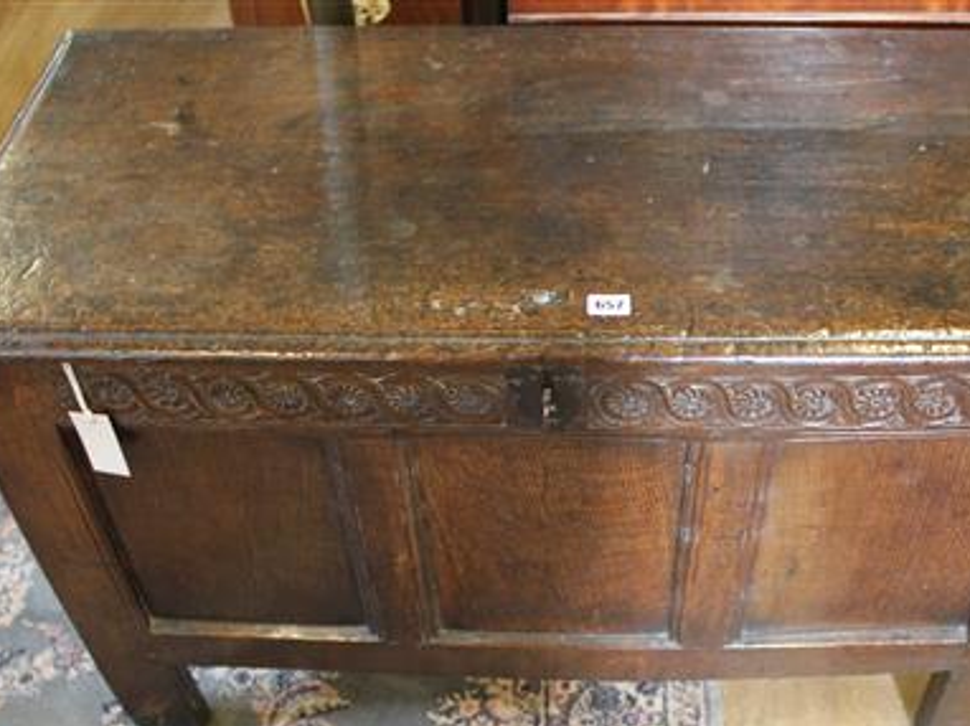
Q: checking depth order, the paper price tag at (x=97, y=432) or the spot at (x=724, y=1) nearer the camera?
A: the paper price tag at (x=97, y=432)
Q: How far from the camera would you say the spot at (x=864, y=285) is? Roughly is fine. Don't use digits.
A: five feet
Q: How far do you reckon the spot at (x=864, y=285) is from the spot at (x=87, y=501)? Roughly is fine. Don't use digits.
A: two feet
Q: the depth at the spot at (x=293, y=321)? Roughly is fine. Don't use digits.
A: four feet
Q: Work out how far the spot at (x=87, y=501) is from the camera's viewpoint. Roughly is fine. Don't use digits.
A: five feet
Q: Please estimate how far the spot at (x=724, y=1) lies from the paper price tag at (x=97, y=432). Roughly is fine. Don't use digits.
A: three feet
